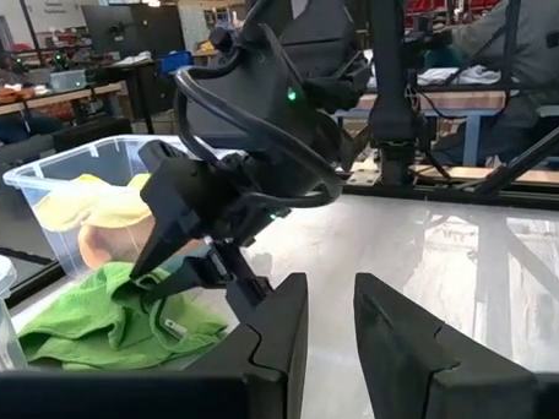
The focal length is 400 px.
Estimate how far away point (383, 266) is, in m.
0.492
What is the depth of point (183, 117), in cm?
24.8
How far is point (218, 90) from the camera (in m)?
0.243
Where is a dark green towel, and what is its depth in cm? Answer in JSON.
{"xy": [97, 331], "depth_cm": 39.7}
